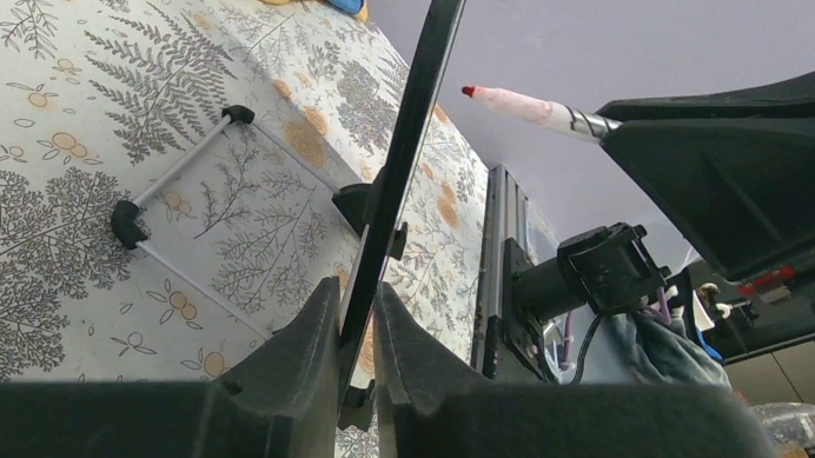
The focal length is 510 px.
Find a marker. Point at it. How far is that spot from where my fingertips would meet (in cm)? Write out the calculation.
Where the fingertips would meet: pixel (358, 289), depth ≈ 14.9 cm
Marker: pixel (574, 123), depth ≈ 18.1 cm
Ahead = object depth − fingertip depth = 18.1 − 14.9 = 3.2 cm
Right of the fingertips ≈ 7.7 cm
Down from the fingertips ≈ -5.6 cm
Distance = √(ahead² + right² + down²) = √(3.2² + 7.7² + (-5.6)²) = 10.0 cm
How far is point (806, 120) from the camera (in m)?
0.173
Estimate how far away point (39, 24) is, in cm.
26.9
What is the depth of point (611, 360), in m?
0.775
